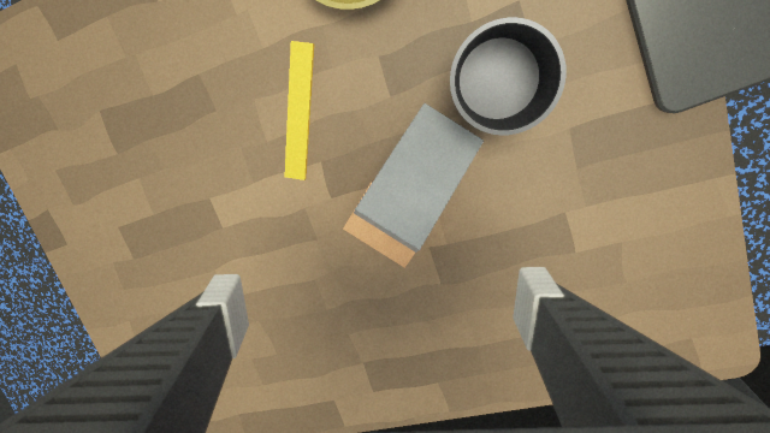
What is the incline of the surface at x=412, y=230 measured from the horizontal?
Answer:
34°.
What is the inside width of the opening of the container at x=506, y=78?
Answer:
5.2 cm.
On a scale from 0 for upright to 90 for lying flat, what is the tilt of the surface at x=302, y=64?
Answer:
90°.
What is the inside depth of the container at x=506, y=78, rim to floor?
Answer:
5.4 cm.
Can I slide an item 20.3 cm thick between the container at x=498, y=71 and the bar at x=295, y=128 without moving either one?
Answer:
Nope.
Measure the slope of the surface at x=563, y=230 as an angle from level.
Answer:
0°.
